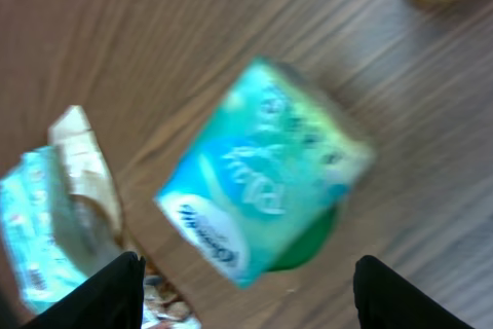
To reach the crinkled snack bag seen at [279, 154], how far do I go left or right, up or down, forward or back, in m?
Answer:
That's 0.007m right, 0.024m up and 0.027m forward.
